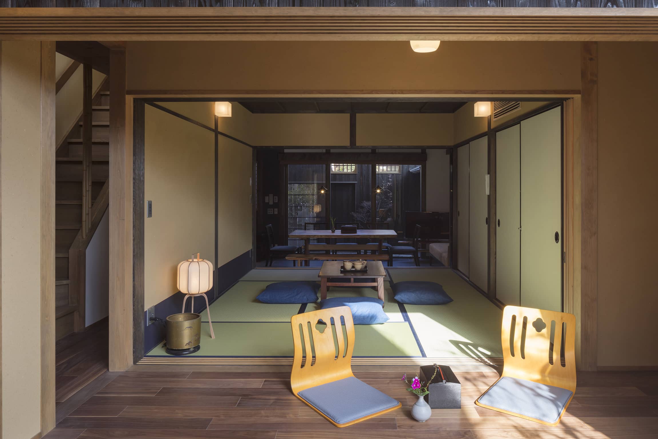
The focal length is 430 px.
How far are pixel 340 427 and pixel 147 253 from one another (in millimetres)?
1991

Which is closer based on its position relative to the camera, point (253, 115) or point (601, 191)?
point (601, 191)

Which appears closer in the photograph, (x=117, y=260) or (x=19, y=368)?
(x=19, y=368)

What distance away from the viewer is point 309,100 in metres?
3.19

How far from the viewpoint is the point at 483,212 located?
17.7 feet

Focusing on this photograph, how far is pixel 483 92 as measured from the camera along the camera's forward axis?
3.05 metres

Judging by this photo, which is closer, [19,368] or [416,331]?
[19,368]

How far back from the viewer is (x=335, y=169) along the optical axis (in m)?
9.33

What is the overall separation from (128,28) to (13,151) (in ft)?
2.84

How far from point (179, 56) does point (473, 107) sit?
411cm

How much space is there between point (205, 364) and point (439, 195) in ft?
23.8

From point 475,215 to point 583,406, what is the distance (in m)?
3.52

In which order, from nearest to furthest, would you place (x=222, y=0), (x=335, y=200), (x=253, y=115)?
(x=222, y=0) → (x=253, y=115) → (x=335, y=200)

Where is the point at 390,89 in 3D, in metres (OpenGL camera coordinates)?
(0.45, 0.95, -3.08)

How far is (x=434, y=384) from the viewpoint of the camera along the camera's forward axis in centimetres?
247

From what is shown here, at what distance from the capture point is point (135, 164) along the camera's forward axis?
3.11m

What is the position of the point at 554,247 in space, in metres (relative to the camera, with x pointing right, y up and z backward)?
(1.85, -0.23, -3.47)

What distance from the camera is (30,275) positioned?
2080 mm

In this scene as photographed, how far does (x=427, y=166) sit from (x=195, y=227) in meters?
6.14

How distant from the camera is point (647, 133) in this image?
117 inches

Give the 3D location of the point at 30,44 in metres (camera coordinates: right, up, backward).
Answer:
(-1.41, 0.83, -2.02)

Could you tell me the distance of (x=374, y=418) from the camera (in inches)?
93.5

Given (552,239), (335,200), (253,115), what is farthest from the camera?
(335,200)
